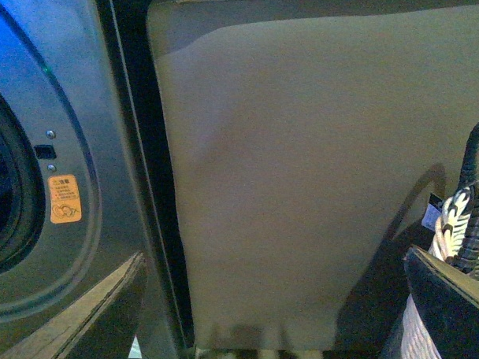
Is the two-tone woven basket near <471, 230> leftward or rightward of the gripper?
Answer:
right
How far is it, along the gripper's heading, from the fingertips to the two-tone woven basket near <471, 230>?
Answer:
approx. 85 mm
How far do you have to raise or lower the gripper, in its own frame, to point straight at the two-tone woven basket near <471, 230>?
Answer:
57 mm down
